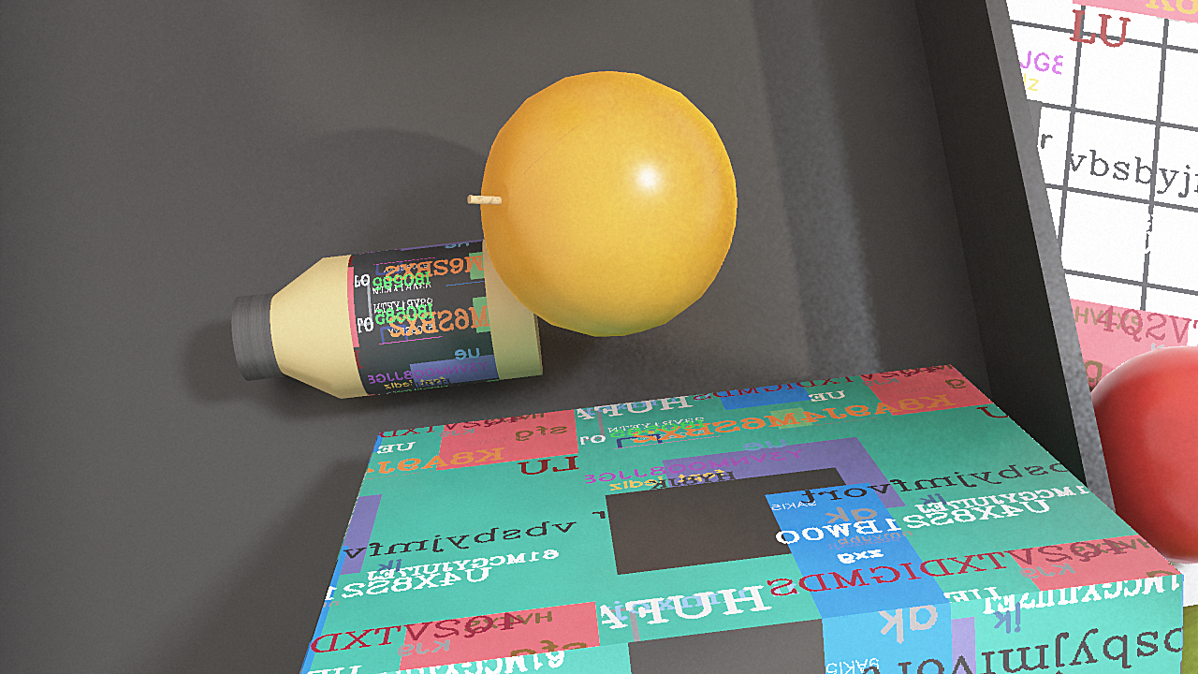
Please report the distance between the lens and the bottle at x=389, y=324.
0.428 m
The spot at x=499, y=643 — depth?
0.288 m
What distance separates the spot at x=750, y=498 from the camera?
0.351 m
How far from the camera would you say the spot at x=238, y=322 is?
0.438 m
